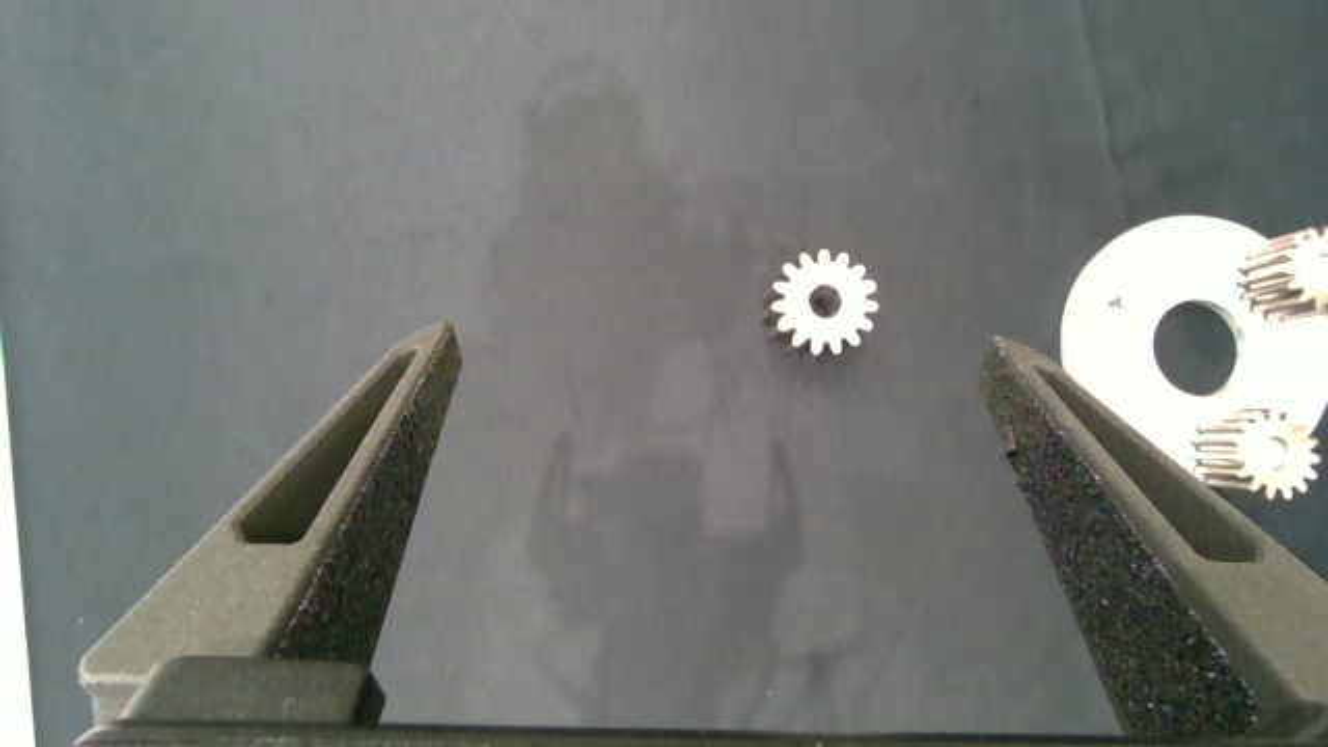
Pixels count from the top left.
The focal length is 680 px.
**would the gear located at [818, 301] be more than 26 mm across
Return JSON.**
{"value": true}

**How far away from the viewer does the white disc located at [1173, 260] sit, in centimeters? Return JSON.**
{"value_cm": 34.6}

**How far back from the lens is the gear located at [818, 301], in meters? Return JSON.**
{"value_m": 0.339}

